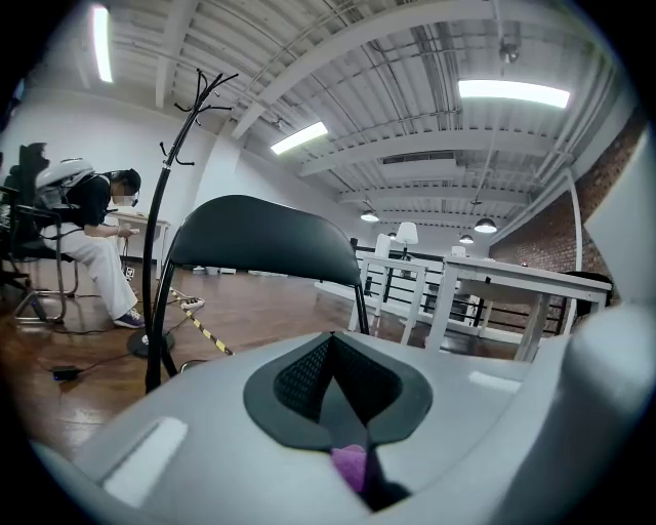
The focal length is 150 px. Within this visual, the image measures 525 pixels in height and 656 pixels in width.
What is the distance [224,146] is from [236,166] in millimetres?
465

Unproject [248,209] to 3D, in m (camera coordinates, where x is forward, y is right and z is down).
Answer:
(0.323, -0.183, -0.114)

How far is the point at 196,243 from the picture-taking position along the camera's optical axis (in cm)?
23.8

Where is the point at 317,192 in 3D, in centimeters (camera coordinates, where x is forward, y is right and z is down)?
(421.4, -31.7, -192.1)

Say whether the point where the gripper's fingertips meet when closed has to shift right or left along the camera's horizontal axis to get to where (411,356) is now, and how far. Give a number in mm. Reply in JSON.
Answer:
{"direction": "right", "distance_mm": 37}

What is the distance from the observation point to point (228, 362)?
0.213ft

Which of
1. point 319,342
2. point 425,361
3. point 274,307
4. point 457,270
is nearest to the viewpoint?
point 425,361

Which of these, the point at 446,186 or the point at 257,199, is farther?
the point at 446,186

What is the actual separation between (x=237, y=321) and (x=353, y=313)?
103.1cm

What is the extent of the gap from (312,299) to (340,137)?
3.006 metres

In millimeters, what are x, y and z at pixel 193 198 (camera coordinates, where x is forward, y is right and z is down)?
(2118, -2391, -1079)

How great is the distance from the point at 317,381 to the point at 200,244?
0.301 meters

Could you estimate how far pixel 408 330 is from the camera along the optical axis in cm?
111.5

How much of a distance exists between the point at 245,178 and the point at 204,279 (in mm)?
2126

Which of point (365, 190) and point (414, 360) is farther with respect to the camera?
point (365, 190)

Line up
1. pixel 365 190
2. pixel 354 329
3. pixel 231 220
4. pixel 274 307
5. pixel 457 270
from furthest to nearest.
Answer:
pixel 365 190 → pixel 274 307 → pixel 354 329 → pixel 457 270 → pixel 231 220

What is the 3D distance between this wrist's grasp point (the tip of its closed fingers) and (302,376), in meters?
0.044

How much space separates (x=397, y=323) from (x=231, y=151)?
395.6 cm

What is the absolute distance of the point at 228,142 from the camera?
7.181 ft

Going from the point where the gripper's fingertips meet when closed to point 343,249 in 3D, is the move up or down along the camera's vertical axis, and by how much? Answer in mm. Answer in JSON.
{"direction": "up", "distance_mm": 80}

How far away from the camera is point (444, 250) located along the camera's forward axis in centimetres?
423.5

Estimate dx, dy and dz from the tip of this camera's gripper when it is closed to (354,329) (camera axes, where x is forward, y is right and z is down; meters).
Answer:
(1.282, 0.238, 0.621)

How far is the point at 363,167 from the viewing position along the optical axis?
3344 millimetres

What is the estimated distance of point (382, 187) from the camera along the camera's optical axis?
4083 millimetres

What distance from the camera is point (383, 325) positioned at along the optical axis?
1.638 metres

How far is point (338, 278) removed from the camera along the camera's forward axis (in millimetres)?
391

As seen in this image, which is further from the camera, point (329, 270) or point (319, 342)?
point (329, 270)
